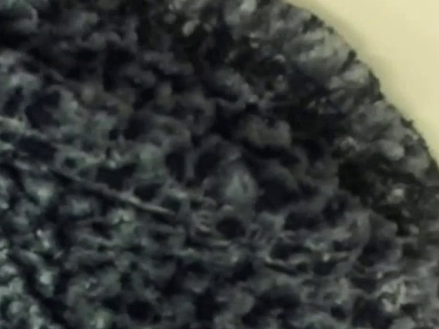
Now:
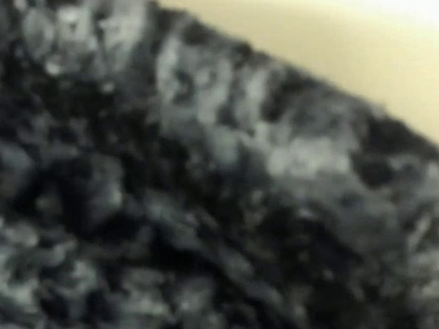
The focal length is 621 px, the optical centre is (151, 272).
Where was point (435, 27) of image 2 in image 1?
out of view
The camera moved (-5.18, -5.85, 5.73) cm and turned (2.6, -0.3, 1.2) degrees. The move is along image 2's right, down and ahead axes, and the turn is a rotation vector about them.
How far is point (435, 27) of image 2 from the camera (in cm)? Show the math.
Same point in image 1: out of view, so can't triangulate
Depth by eye ≈ 11.8 cm
